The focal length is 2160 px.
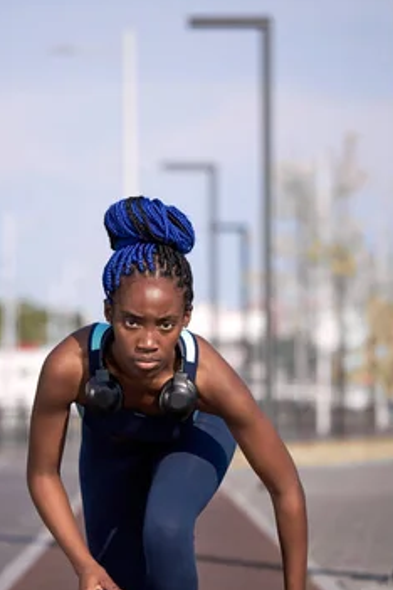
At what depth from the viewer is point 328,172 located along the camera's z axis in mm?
78548

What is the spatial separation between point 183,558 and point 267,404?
77.5 feet

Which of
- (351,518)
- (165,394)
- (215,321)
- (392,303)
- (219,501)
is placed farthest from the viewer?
(392,303)

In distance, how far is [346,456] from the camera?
1739 inches

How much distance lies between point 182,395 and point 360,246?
7156 centimetres

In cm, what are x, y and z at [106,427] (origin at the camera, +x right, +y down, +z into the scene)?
(-29, 43, 694)

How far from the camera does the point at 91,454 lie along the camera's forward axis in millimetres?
7196

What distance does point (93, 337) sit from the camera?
22.4 feet

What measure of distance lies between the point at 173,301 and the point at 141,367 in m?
0.22

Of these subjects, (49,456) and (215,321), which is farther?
(215,321)

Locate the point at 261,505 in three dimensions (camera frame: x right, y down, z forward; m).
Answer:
(0.73, 2.38, 24.47)

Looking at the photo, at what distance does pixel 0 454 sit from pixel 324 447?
8395 mm

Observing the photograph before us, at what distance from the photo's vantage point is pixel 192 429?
6990 millimetres

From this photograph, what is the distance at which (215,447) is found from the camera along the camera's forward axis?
7.03 m

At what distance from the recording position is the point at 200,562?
51.0 ft

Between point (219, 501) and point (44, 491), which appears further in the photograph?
point (219, 501)

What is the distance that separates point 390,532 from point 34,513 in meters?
5.37

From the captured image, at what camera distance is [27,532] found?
64.6 ft

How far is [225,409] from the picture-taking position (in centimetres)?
677

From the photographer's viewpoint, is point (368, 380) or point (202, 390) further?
point (368, 380)

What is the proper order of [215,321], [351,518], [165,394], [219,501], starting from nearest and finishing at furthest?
[165,394]
[351,518]
[219,501]
[215,321]

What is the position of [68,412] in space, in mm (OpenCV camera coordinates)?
(-406, 372, 6830)

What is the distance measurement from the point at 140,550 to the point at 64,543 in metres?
0.63
